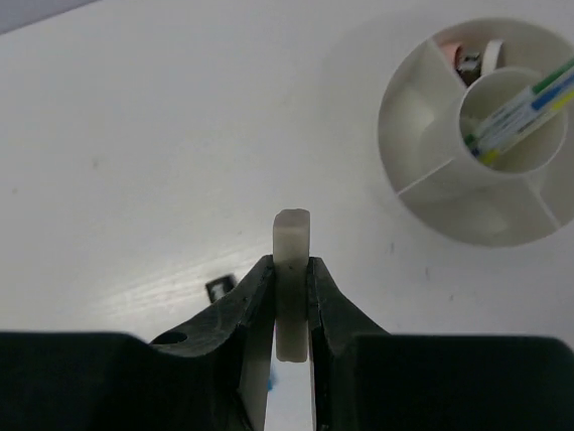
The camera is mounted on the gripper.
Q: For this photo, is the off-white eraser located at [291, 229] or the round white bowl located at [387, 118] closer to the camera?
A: The off-white eraser is in front.
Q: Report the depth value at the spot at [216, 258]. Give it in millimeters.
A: That's 354 mm.
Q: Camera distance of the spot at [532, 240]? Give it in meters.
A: Looks like 0.238 m.
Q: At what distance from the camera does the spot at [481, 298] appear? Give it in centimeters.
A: Around 32.8 cm.
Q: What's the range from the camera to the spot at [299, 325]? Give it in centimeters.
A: Close to 14.1 cm.
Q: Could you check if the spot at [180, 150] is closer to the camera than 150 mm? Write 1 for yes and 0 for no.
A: 0
